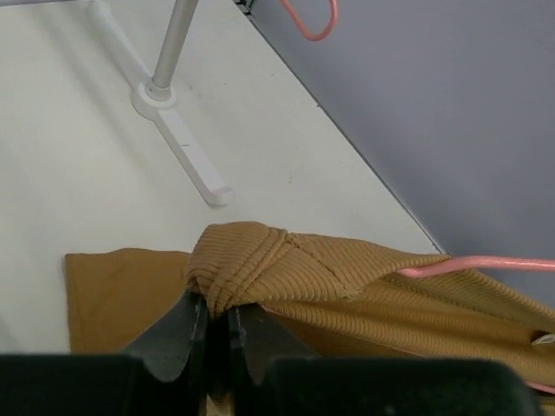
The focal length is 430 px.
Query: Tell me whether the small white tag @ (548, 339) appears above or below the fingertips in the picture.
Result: Below
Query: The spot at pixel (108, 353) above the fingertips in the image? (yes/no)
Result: No
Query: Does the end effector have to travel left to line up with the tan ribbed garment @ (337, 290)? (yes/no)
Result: No
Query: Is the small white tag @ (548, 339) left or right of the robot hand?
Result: Right
